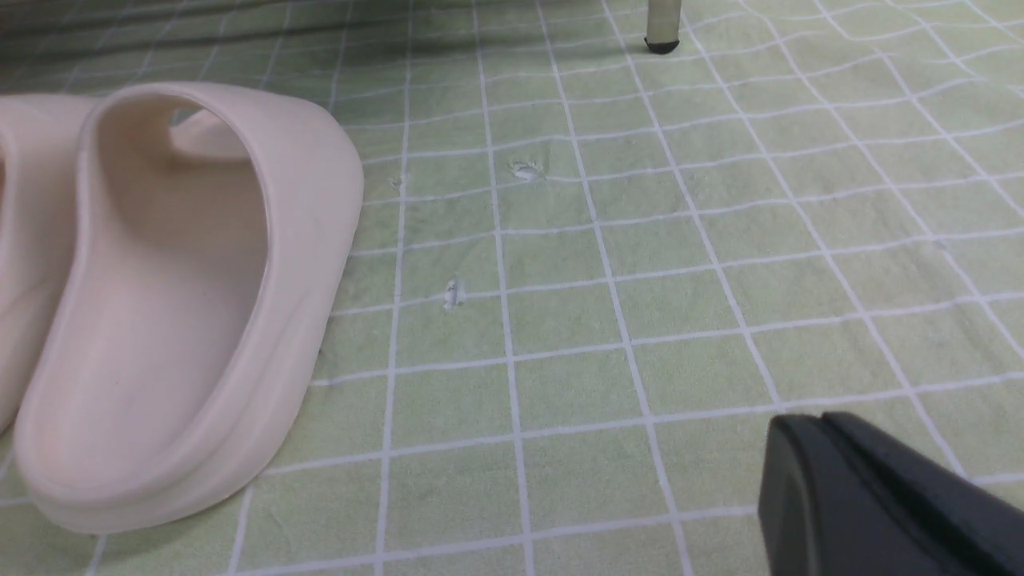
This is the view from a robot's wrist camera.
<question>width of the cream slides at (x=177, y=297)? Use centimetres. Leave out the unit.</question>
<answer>10.0</answer>
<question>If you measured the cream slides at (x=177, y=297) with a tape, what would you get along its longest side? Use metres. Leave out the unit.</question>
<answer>0.189</answer>
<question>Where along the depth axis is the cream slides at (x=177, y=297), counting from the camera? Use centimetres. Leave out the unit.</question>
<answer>31.6</answer>
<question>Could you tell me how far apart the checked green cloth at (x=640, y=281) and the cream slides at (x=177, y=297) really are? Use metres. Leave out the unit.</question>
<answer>0.204</answer>
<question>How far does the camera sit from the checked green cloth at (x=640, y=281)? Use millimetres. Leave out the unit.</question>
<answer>328</answer>
